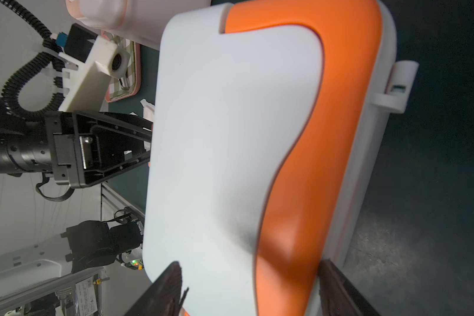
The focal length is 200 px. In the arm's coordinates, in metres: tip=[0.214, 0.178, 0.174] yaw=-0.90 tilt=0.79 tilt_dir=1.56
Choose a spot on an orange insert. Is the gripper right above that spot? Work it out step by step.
Orange insert: at (339, 13)
Where the gripper would land: (255, 268)
Gap right in the image ≈ 0.040 m
Gap up in the image ≈ 0.104 m
Image right, in the arm's axes = (cos(yaw), sin(yaw)) = (cos(-0.90), sin(-0.90)) = (0.622, -0.783)
Image up, in the arm's axes = (-sin(yaw), cos(yaw)) = (0.783, 0.622)
Move = gap right × image right + gap up × image up = 0.040 × (0.622, -0.783) + 0.104 × (0.783, 0.622) = (0.106, 0.033) m
New position = tip + move = (0.214, 0.178) + (0.106, 0.033) = (0.320, 0.211) m
Distance to move = √(0.106² + 0.033²) = 0.111 m
Lined up (within 0.02 m)? 0.111 ≥ 0.02, so no
